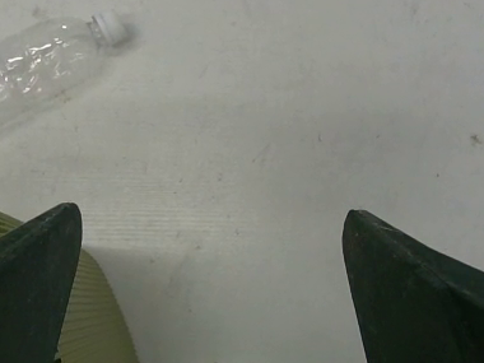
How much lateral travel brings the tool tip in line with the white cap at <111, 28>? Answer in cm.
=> About 10.0 cm to the left, I think.
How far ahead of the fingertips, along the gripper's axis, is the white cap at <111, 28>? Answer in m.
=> Roughly 0.312 m ahead of the tips.
